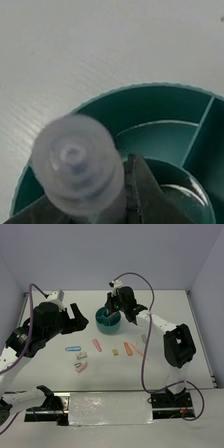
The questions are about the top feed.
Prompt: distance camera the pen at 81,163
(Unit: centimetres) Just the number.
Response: 7.8

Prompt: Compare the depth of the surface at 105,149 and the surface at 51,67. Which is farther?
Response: surface at 51,67

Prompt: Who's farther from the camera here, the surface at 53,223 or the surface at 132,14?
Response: surface at 132,14

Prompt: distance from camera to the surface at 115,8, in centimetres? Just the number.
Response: 36.3

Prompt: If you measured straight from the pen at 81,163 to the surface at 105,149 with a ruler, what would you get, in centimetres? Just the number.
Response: 0.5

